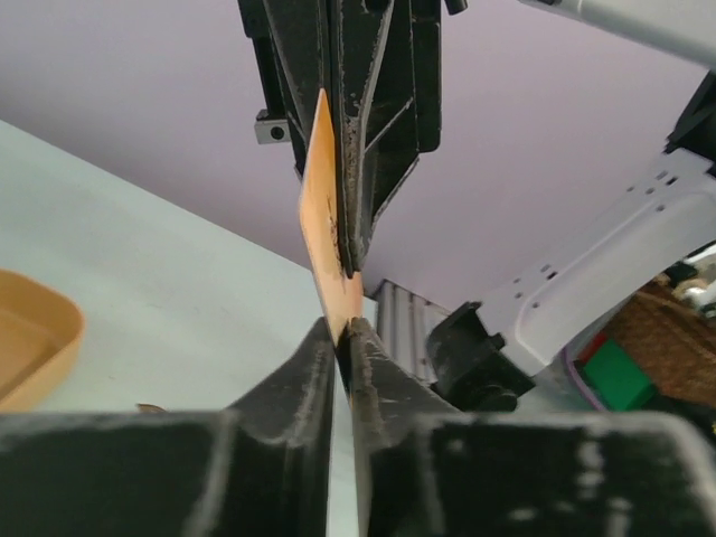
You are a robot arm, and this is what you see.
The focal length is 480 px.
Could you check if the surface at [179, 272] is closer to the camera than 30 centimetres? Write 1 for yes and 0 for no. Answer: 0
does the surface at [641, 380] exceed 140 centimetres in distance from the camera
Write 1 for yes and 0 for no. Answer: 0
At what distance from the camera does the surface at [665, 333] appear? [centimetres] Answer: 68.5 centimetres
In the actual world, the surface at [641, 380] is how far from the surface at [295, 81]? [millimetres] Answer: 729 millimetres
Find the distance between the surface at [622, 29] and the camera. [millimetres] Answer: 269 millimetres
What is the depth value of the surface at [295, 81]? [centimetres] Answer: 14.5 centimetres
